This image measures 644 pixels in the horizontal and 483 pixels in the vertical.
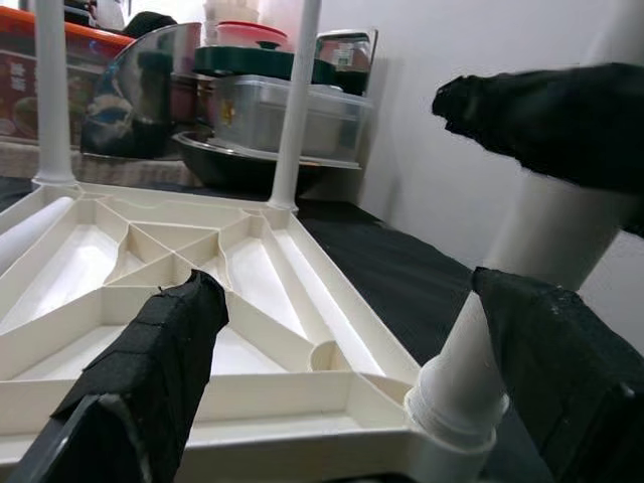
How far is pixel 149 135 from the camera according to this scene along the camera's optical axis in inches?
38.12

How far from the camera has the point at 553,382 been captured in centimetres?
7.2

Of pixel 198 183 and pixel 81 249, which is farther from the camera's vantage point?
pixel 198 183

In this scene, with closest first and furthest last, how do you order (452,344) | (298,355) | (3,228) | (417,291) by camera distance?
1. (452,344)
2. (298,355)
3. (3,228)
4. (417,291)

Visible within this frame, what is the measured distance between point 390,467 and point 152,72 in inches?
39.10

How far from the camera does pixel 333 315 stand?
0.372 metres

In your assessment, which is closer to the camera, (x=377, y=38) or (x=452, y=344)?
(x=452, y=344)

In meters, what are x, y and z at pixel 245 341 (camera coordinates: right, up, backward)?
(-0.060, -0.076, -0.309)

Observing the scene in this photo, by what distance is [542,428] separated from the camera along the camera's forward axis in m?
0.075

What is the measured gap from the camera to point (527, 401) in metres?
0.080

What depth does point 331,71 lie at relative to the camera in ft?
2.766

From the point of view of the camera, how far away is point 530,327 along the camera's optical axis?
8.0 centimetres

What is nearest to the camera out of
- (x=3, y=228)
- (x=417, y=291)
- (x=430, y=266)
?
(x=3, y=228)

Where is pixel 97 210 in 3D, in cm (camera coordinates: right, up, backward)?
(-26.7, 3.6, -48.0)

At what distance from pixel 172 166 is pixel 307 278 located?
662 millimetres

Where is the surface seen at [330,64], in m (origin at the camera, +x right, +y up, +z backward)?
(0.013, 0.363, -0.842)

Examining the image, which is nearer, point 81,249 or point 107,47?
point 81,249

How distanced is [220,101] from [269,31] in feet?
1.100

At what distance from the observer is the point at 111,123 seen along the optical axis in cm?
90.9

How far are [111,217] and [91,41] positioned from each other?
615mm

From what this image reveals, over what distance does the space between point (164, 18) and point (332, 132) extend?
21.82 inches

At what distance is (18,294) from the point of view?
298 millimetres

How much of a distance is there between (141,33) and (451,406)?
3.561 ft
